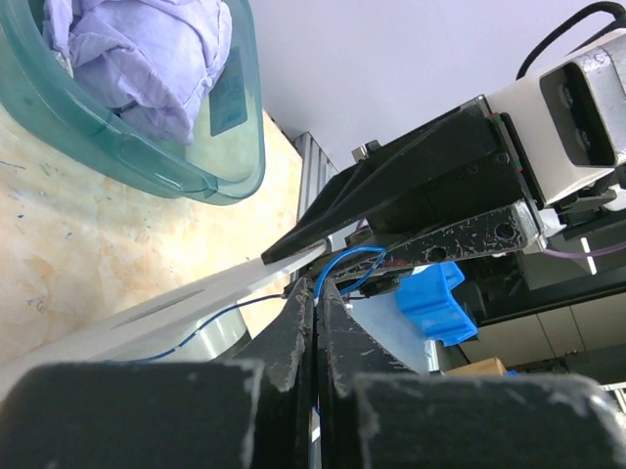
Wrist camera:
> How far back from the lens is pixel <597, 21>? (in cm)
62.7 centimetres.
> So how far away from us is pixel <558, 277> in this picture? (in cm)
422.6 centimetres.
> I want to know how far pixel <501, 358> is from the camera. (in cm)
430.3 centimetres.
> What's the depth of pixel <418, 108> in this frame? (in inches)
30.0 inches.
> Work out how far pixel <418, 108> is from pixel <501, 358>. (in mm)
4222 millimetres.
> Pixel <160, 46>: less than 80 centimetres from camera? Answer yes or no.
Yes.
